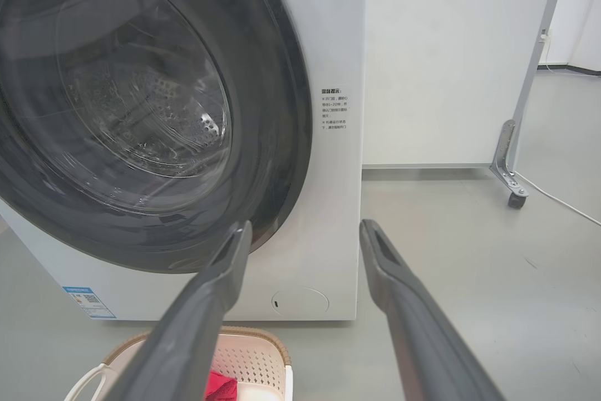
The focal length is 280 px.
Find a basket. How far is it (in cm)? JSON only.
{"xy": [251, 360], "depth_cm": 44.8}
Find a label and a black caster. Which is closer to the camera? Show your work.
Label: at (333, 107), depth ≈ 34.2 cm
Black caster: at (516, 201), depth ≈ 86.5 cm
Compare the depths: 34.2 < 86.5
Closer to the camera: label
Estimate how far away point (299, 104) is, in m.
0.31
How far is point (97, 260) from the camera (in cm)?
48.3
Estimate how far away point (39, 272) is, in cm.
80.2
